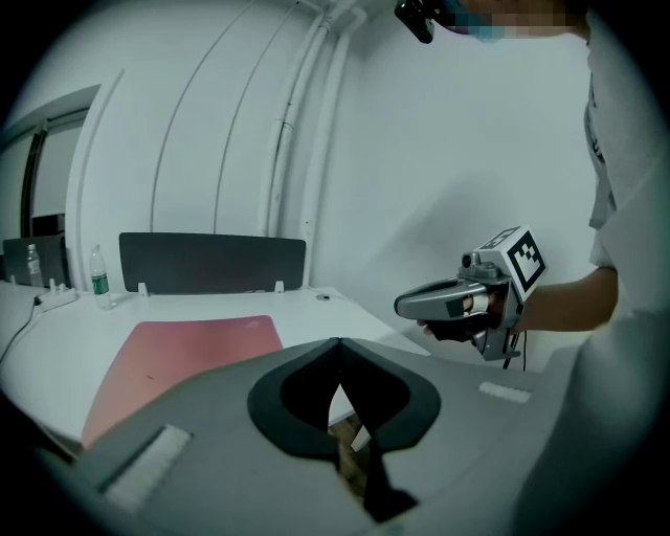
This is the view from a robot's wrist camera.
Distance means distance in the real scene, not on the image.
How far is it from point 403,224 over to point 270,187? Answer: 57.6 cm
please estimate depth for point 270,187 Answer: 60.7 cm
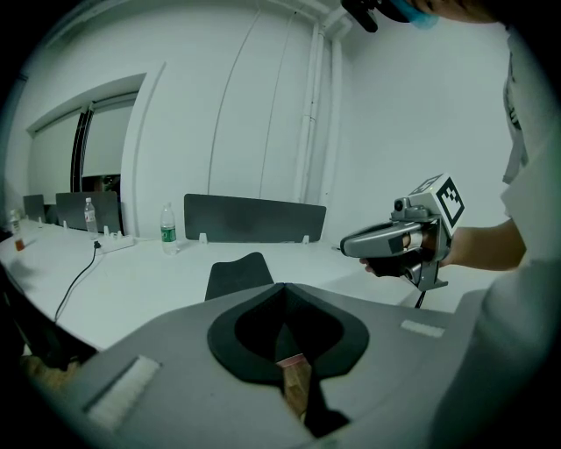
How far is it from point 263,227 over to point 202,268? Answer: 36.9 cm
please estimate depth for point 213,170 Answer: 65.3 cm
